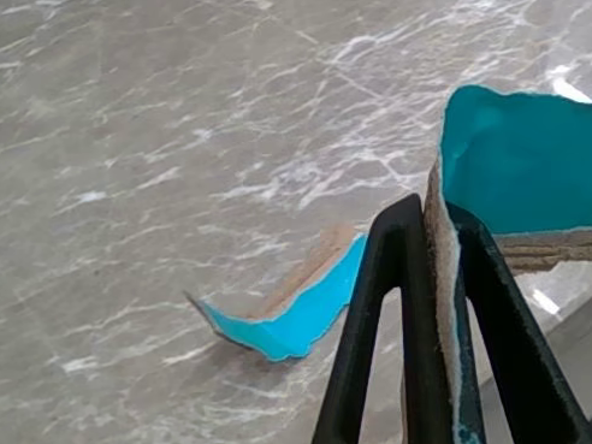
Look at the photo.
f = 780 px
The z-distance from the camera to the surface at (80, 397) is 35.8 cm.
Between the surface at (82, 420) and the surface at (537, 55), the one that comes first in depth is the surface at (82, 420).
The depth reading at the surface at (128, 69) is 50.0 cm.
